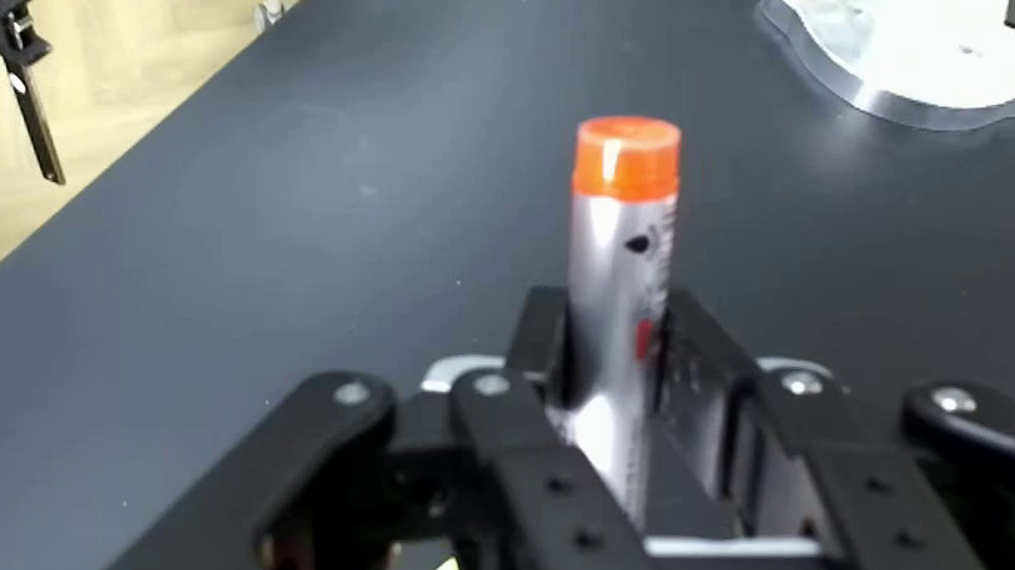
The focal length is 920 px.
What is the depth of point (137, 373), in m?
0.390
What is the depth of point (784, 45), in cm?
58.5
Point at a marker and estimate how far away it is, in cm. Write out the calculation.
Pixel: (627, 146)
Edge pixels: (569, 315), (660, 324)
Size in pixels = √((660 − 569)² + (324 − 315)²) = 91 px
True size ≈ 1.6 cm
Distance = focal length × true size / size in pixels = 920 × 1.6 / 91 = 16.2 cm
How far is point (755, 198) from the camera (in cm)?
49.4
